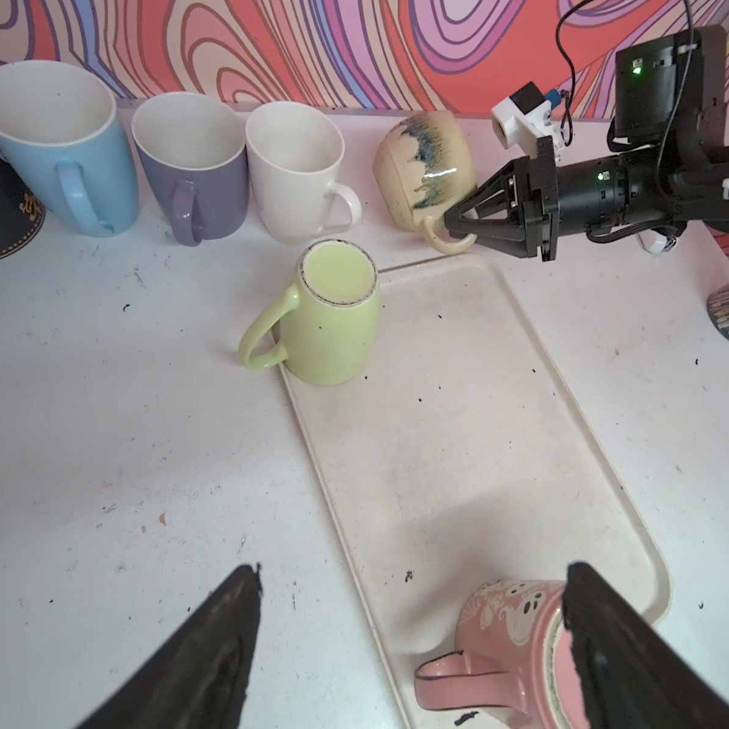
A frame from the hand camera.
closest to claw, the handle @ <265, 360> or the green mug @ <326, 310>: The green mug
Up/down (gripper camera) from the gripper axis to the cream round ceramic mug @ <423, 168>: Up
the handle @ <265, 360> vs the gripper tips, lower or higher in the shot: Higher
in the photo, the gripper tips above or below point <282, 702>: Above
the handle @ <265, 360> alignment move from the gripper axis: Left 12.1 centimeters and down 6.8 centimeters
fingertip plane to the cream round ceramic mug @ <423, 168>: 33.6 centimeters
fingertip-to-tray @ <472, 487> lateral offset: Right 5.7 centimeters
